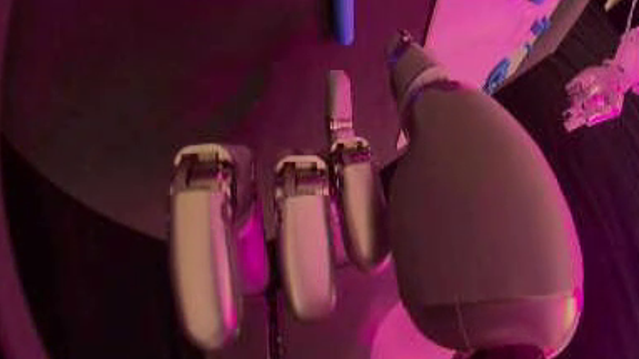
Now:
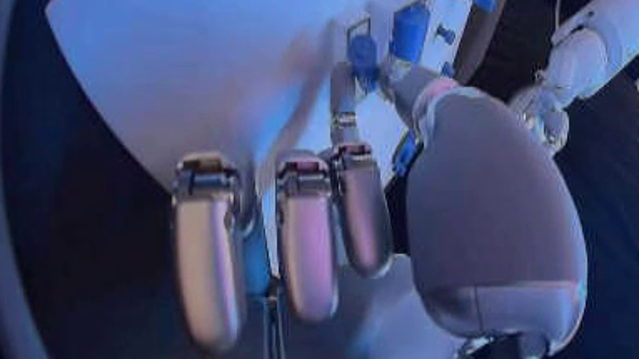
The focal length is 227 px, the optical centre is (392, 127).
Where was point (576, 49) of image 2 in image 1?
[637, 45]
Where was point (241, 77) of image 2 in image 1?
out of view
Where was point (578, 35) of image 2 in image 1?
out of view
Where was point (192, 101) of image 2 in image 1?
out of view
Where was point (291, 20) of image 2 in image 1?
out of view
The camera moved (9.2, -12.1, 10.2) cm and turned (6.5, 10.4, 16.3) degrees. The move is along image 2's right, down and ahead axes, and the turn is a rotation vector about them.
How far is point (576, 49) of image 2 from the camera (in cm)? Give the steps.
Match in image 1: (637, 45)
Lens distortion: too large to triangulate
Estimated depth ≈ 27.9 cm
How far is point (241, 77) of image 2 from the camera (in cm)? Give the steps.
Match in image 1: out of view, so can't triangulate
Estimated depth ≈ 9.2 cm
